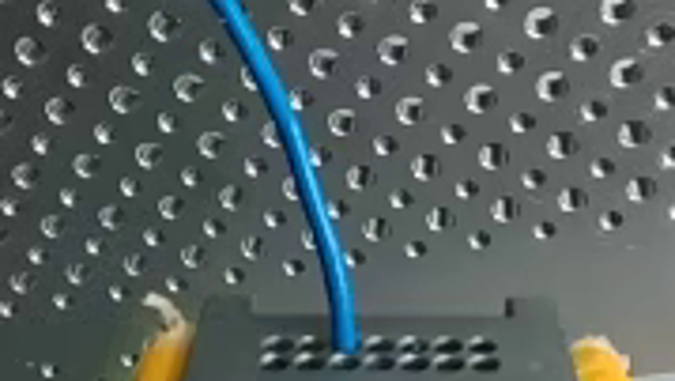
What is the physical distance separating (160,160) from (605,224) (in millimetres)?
136

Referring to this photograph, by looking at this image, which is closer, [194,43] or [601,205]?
[194,43]

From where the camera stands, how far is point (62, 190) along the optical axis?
0.351 meters

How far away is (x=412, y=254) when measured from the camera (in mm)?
356

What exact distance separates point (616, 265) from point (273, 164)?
11.1 cm

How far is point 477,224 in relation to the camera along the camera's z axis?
34.4 centimetres

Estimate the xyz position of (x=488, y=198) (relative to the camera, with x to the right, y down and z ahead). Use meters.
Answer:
(0.045, 0.002, 0.338)

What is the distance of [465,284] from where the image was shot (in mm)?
359

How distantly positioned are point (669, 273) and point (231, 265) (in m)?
0.138

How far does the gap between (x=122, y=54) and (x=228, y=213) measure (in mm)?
60

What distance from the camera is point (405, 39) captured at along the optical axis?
30.9cm

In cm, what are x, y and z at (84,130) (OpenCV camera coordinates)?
(-7.4, -1.8, 33.6)

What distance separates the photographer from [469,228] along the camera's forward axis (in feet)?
1.133

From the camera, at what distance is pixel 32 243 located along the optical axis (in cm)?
36.5

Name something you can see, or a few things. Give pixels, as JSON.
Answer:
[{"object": "blue cable", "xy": [239, 20]}]

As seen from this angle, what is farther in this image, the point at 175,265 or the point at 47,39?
the point at 175,265

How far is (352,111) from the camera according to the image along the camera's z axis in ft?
1.062
